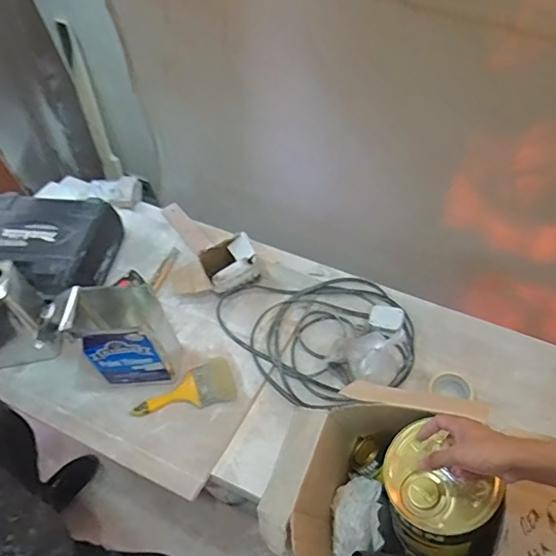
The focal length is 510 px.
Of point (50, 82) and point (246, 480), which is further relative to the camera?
point (50, 82)

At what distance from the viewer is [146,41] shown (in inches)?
52.27

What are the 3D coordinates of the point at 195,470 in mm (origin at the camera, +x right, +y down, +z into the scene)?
(-168, 403, 1061)

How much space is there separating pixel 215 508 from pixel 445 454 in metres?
1.08

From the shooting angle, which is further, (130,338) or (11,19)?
(11,19)

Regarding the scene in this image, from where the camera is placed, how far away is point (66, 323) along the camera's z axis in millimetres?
1015

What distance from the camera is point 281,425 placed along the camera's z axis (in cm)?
110.7

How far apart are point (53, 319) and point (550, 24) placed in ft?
3.54

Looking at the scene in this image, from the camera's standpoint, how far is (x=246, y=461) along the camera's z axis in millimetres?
1070

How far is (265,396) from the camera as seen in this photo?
1.14 metres

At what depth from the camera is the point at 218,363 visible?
3.915 ft

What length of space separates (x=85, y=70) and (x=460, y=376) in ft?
4.45

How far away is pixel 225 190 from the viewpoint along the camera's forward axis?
1.58m

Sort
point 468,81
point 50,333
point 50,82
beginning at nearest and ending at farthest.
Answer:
point 468,81 < point 50,333 < point 50,82

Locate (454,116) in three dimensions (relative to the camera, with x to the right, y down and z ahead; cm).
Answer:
(37.6, -34.3, 105.7)

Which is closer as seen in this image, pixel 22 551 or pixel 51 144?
pixel 22 551

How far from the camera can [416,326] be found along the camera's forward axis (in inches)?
48.15

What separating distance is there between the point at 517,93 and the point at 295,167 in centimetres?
61.1

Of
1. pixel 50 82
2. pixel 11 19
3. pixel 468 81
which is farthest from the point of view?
pixel 50 82

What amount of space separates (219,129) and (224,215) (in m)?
0.31

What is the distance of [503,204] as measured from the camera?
113.4 cm

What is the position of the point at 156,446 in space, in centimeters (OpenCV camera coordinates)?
(-25.3, 35.8, 109.0)

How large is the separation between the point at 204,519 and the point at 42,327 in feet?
2.51
